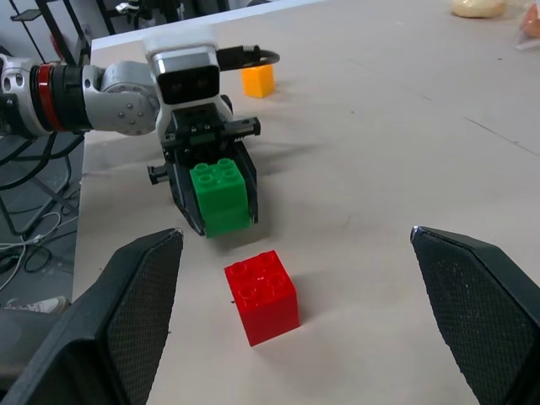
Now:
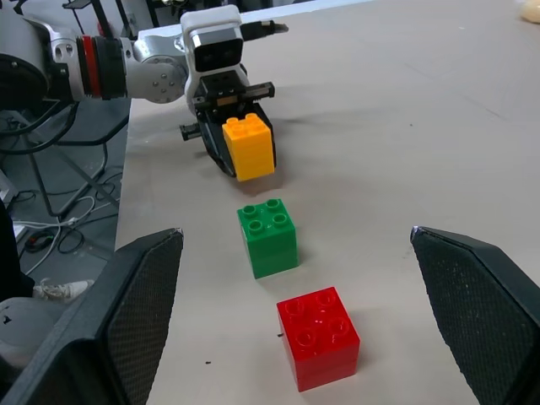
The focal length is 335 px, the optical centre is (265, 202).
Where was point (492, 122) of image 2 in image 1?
[423, 104]
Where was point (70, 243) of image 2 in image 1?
[37, 261]
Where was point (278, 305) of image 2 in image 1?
[225, 269]
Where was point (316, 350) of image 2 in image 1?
[258, 302]
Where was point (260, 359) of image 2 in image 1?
[215, 324]
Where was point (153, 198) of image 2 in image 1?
[111, 195]
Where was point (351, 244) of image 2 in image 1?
[297, 218]
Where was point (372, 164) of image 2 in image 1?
[317, 148]
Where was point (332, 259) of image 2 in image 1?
[280, 233]
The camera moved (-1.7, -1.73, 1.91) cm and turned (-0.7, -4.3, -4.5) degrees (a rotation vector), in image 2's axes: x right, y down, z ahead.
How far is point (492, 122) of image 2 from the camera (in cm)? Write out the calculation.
Same point in image 1: (423, 104)
Lens distortion: small
Without the rotation = (423, 104) rotated by (0.7, 4.3, 4.5) degrees = (463, 110)
Parallax in x = 463 - 492 = -29 px
Pixels from centre = 463 - 265 = 198 px
Depth = (focal length * move right - pixels from centre * move ahead) / parallax = (335 * (-1.7) - 198 * 1.91) / (-29) = (-569.5 - 378.18) / (-29) = -947.68 / (-29) = 32.7 cm
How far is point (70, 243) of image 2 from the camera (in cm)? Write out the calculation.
Same point in image 1: (37, 261)
Lens distortion: small
Without the rotation = (37, 261) rotated by (0.7, 4.3, 4.5) degrees = (69, 238)
Parallax in y = 238 - 243 = -5 px, too small to triangulate
Depth by eye: about 130.6 cm
